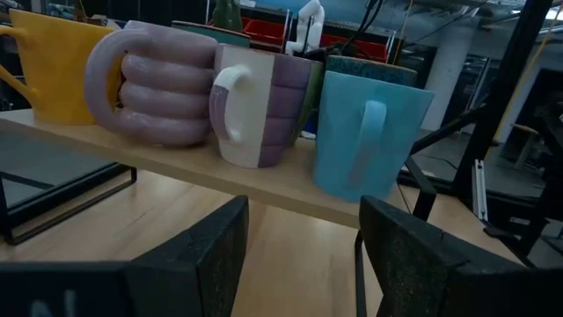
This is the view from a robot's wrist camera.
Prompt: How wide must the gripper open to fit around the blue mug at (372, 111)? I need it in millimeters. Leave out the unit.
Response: 75

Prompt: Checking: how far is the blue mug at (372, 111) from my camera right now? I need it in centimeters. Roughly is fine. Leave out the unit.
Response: 19

